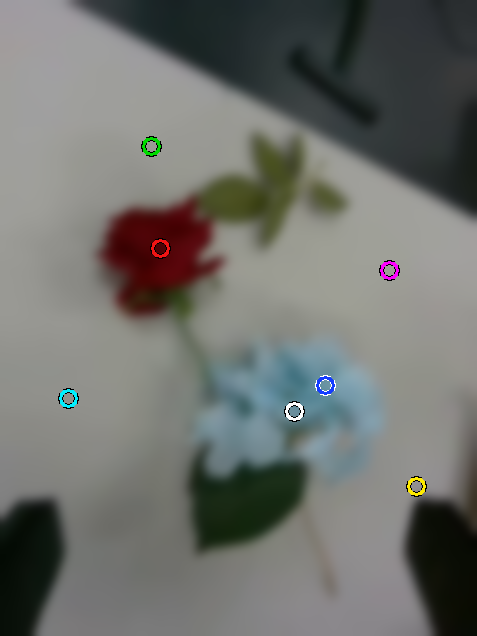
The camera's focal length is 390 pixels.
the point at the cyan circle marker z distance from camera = 0.296 metres
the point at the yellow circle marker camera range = 0.491 metres
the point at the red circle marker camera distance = 0.258 metres
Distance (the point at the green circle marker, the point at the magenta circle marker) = 0.297 metres
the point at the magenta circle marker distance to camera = 0.457 metres
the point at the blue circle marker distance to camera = 0.304 metres
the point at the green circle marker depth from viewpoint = 0.321 metres
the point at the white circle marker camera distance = 0.300 metres
